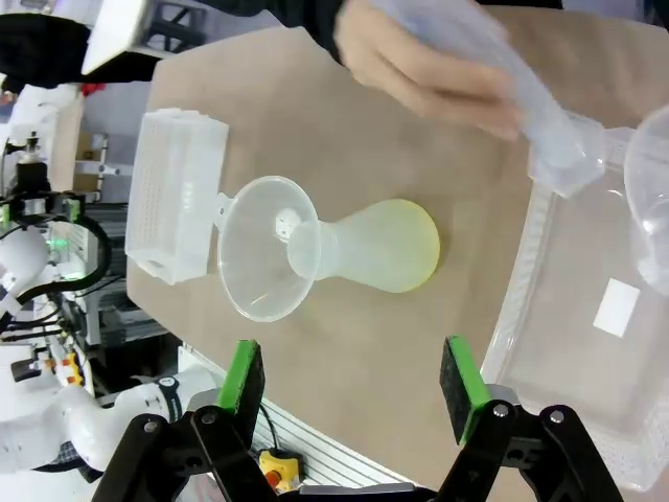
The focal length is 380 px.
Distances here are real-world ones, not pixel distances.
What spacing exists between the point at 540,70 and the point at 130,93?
11.240ft

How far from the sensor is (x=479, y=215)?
0.38 m

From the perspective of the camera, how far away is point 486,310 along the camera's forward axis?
14.82 inches

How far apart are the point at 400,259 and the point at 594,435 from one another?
11.41 inches

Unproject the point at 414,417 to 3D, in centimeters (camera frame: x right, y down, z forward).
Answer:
(9.5, 19.8, 43.1)

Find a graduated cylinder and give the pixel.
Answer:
(531, 100)

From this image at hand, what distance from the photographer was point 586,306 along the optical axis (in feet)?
1.03

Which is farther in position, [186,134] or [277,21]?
[277,21]

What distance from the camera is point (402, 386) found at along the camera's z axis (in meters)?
0.44

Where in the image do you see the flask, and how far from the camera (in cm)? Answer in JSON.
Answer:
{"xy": [366, 246], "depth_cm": 31.2}

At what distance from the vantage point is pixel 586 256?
1.025ft

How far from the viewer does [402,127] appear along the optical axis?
1.372 feet

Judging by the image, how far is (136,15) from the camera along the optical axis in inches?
33.64

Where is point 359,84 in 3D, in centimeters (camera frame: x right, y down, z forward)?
(2.8, -22.1, 44.8)

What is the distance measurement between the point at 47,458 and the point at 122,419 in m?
0.20

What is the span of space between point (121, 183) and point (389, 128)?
3.05 metres

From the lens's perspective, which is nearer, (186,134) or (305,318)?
(305,318)

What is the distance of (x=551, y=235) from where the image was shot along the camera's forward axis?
0.33 metres

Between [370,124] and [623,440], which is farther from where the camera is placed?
[370,124]
